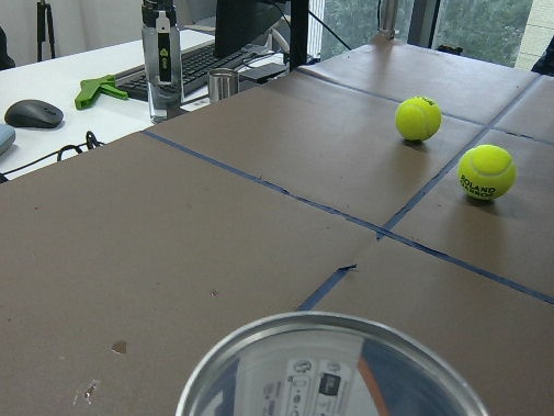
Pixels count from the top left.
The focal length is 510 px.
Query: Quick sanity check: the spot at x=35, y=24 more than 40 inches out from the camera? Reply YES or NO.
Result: YES.
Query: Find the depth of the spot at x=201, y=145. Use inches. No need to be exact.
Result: 29
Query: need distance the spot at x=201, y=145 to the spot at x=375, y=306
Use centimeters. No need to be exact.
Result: 38
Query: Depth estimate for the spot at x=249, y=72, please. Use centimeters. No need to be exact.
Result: 128
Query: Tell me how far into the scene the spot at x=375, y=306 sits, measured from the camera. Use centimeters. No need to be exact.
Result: 46
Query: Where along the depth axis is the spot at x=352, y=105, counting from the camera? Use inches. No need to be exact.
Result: 35
